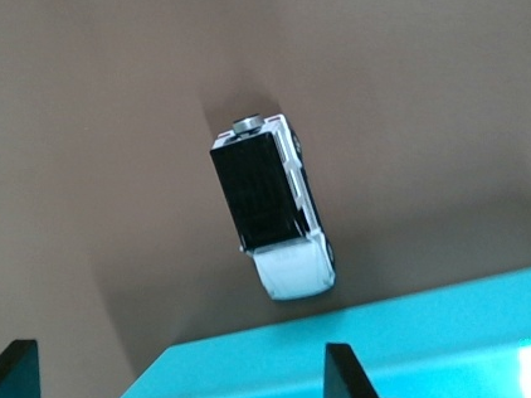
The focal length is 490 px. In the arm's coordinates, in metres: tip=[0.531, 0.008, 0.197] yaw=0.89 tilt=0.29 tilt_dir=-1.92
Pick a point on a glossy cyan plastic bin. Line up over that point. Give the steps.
Glossy cyan plastic bin: pixel (512, 350)
Where the gripper would land: (267, 217)
Offset right in the image ≈ 0.132 m
Offset up in the image ≈ -0.042 m
Image right, in the arm's axes = (cos(yaw), sin(yaw)) = (cos(0.89), sin(0.89)) = (0.629, 0.777)
Image up, in the arm's axes = (-sin(yaw), cos(yaw)) = (-0.777, 0.629)
Move = offset right × image right + offset up × image up = 0.132 × (0.629, 0.777) + (-0.042) × (-0.777, 0.629) = (0.116, 0.076) m
New position = tip + move = (0.531, 0.008) + (0.116, 0.076) = (0.647, 0.084) m
Distance to move = √(0.116² + 0.076²) = 0.139 m
Lined up to begin with (within 0.02 m)? 0.139 ≥ 0.02, so no
